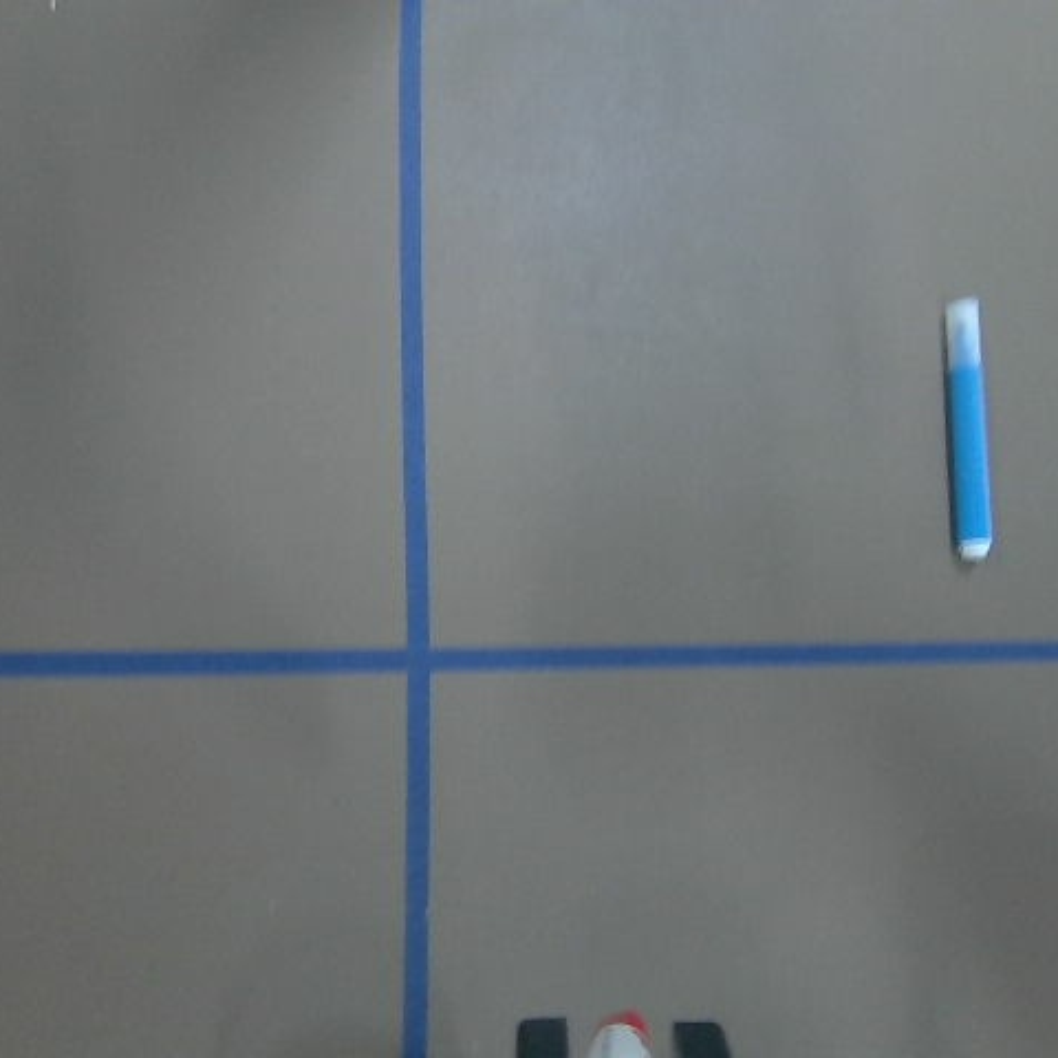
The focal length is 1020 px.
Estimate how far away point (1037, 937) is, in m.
0.49
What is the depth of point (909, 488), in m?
0.52
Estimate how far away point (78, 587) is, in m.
0.42
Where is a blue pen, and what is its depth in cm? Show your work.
Pixel: (973, 516)
Edges: (959, 301), (975, 560)
Size in pixels = sqrt((975 - 959)^2 + (560 - 301)^2) = 259 px
Physical size ≈ 13.9 cm
Depth = focal length * physical size / size in pixels = 1020 * 13.9 / 259 = 54.7 cm
